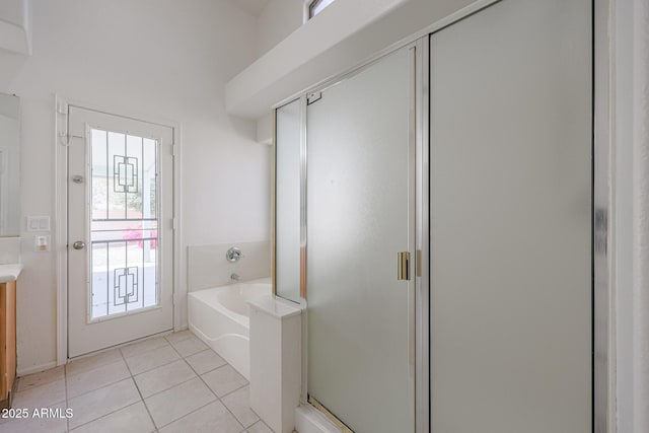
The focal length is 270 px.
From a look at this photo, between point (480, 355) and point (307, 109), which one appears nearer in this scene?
point (480, 355)

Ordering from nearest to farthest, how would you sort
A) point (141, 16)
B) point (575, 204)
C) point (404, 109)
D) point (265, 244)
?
point (575, 204), point (404, 109), point (141, 16), point (265, 244)

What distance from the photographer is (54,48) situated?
2.15 m

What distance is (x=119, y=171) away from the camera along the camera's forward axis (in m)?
2.46

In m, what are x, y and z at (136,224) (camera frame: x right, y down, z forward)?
(-1.76, 0.08, 2.55)

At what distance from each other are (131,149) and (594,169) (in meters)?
3.13

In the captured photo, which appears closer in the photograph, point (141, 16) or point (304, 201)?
point (304, 201)

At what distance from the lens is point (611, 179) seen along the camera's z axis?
0.42m

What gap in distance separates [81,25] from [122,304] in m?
2.41

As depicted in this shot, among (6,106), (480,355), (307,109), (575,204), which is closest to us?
(575,204)

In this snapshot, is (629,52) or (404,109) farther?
(404,109)

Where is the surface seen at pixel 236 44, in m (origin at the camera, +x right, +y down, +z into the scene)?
(-1.03, -2.02, 3.21)

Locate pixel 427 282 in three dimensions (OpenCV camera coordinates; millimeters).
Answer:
(410, 263, 1089)

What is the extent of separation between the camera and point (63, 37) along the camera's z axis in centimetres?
219

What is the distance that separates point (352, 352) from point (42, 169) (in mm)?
2634

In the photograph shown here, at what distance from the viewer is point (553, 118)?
81 cm

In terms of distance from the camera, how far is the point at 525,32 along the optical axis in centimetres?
87

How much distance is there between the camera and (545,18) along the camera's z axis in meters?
0.83

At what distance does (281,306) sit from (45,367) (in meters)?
2.05

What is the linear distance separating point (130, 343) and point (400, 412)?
2522 mm

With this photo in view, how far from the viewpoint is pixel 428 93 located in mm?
1082

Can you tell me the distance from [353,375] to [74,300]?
238 cm

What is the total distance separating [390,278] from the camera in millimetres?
1208
